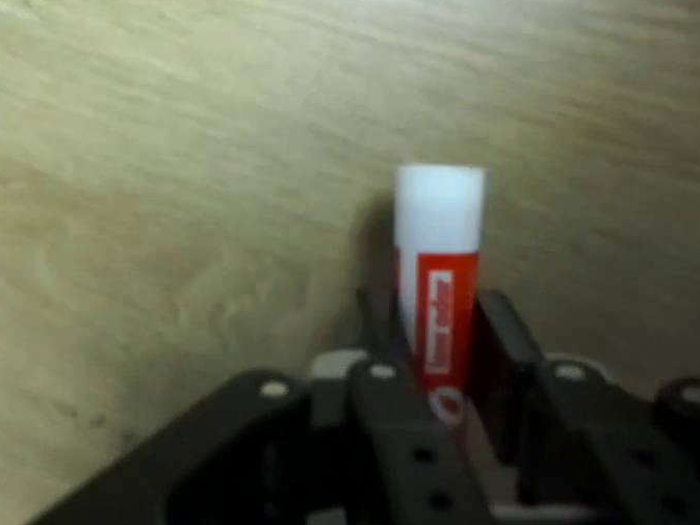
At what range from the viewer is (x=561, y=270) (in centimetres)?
20.6

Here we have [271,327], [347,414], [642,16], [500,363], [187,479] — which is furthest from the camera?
[271,327]

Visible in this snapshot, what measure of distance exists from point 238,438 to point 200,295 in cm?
10.8

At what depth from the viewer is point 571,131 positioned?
0.640 feet

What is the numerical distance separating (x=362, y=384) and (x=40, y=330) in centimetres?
12.7

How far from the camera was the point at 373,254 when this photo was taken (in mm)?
205

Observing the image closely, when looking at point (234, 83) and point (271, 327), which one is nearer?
point (234, 83)

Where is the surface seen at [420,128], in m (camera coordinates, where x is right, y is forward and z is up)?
(0.017, 0.195, 0.034)

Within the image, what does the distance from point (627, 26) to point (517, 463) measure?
0.109m

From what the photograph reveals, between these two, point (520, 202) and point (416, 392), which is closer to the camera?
point (416, 392)

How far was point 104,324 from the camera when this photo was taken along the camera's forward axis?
0.212 m

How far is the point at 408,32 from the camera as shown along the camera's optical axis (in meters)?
0.188

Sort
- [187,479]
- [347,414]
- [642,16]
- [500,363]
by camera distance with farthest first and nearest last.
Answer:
[642,16] → [500,363] → [347,414] → [187,479]

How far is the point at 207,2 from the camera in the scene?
7.33 inches

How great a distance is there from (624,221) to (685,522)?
0.404 ft

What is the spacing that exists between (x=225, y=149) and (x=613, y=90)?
0.097 meters

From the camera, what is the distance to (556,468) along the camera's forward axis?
0.393 ft

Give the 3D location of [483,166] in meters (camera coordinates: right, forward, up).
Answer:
(0.033, 0.198, 0.024)

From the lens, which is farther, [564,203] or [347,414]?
[564,203]

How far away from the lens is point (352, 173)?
19.9cm

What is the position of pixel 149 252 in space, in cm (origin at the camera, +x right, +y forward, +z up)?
(-5.5, 20.5, 0.3)

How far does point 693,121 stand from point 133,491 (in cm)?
16.2

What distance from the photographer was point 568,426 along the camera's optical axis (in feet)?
0.373
